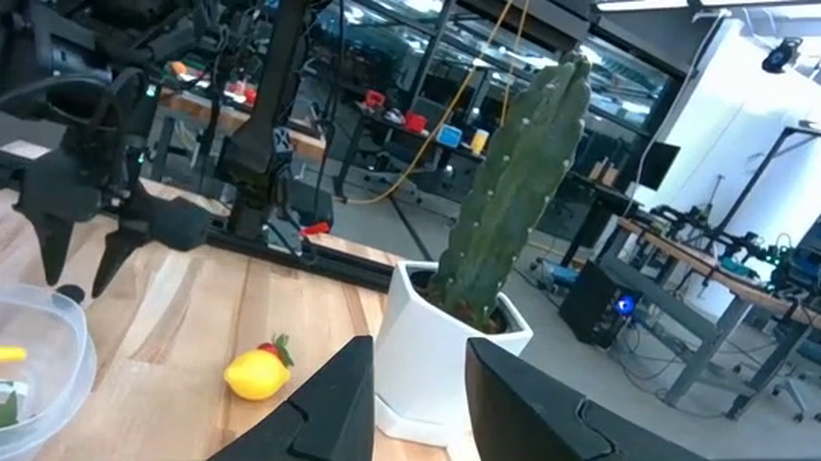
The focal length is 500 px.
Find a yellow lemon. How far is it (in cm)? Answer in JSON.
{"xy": [257, 374], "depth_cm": 43.0}
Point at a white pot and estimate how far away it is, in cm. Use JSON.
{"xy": [420, 342], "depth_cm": 44.2}
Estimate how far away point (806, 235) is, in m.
3.768
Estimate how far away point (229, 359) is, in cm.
48.7
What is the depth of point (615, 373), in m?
3.206
